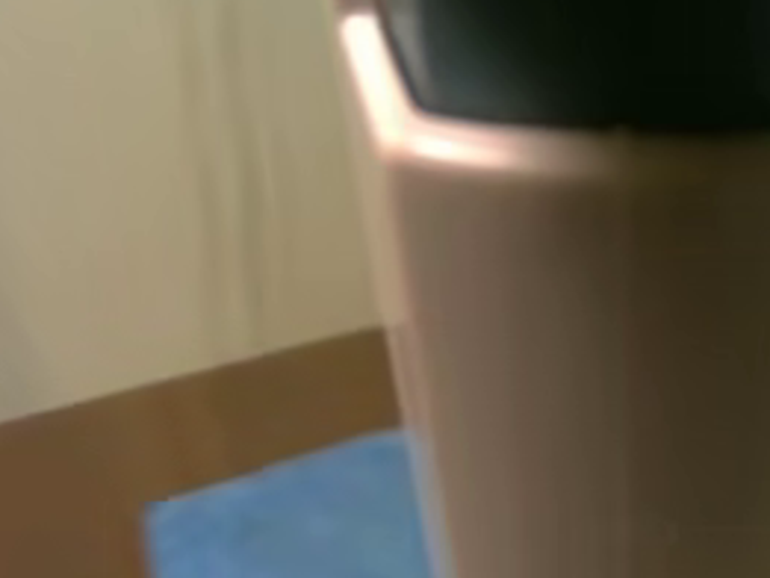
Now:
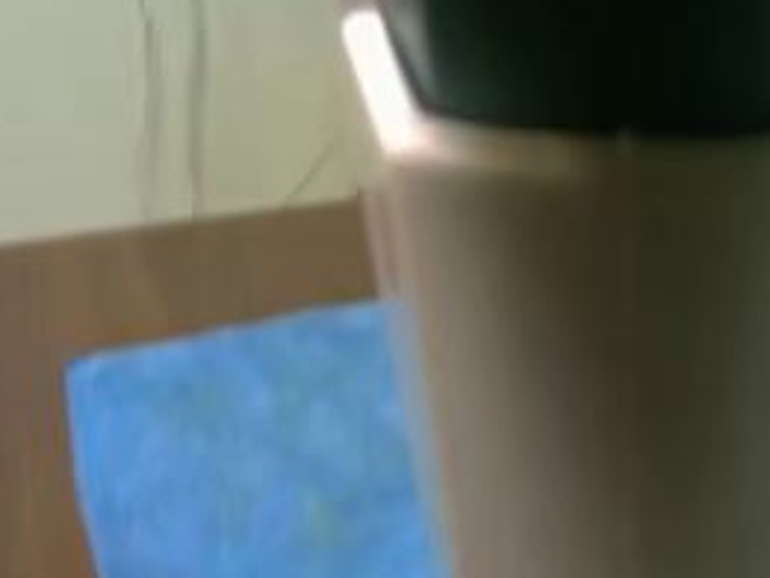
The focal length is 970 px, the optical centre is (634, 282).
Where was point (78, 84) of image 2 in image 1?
[141, 231]
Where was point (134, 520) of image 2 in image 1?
out of view
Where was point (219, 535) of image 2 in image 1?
out of view
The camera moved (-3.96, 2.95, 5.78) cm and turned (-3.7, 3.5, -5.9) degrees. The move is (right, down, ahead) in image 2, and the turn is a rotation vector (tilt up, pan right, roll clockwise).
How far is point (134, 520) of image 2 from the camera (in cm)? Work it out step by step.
Match in image 1: out of view, so can't triangulate
Depth by eye ≈ 54.3 cm
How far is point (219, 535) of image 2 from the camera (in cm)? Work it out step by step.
Match in image 1: out of view, so can't triangulate
Depth by eye ≈ 54.1 cm
